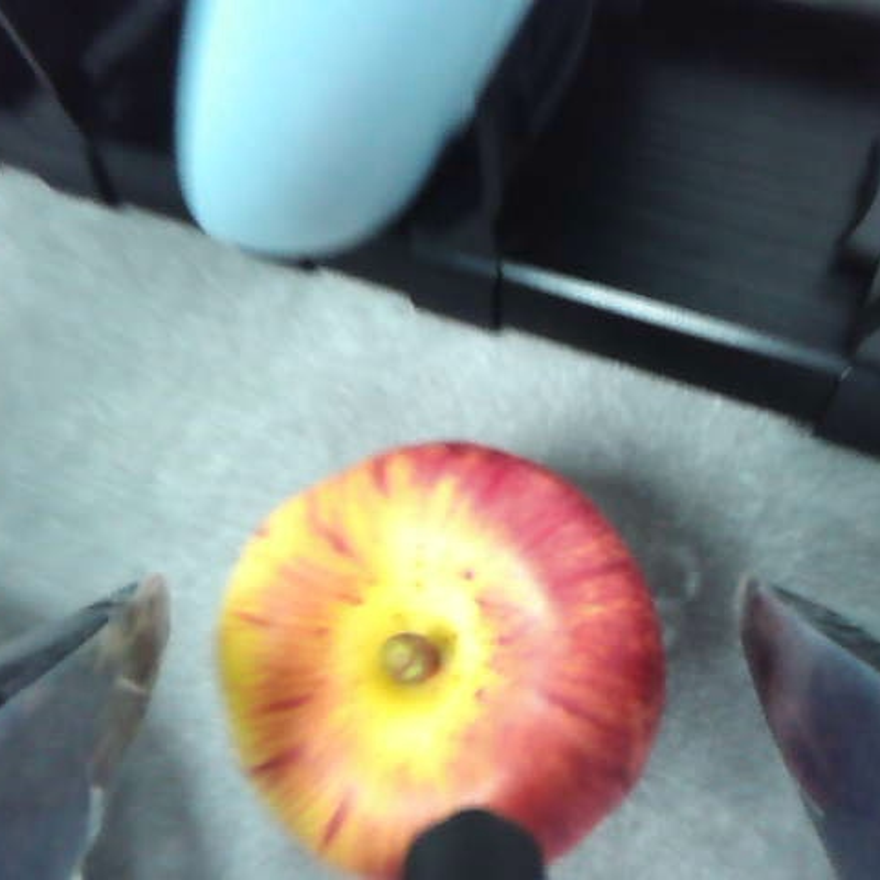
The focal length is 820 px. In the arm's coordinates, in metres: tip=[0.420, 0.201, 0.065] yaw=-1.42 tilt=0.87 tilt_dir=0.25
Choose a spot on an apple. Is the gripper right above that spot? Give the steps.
Apple: pixel (440, 646)
Spot straight below the gripper: (459, 597)
Offset right in the picture ≈ -0.001 m
Offset up in the picture ≈ -0.012 m
Picture right, in the arm's axes = (cos(yaw), sin(yaw)) = (cos(-1.42), sin(-1.42)) = (0.150, -0.989)
Picture up, in the arm's axes = (-sin(yaw), cos(yaw)) = (0.989, 0.150)
Move = offset right · picture right + offset up · picture up = -0.001 · (0.150, -0.989) + (-0.012) · (0.989, 0.150) = (-0.012, -0.001) m
New position = tip + move = (0.420, 0.201) + (-0.012, -0.001) = (0.408, 0.200) m
Distance to move = √((-0.012)² + (-0.001)²) = 0.012 m
Lined up (within 0.02 m)? 0.012 < 0.02, so yes
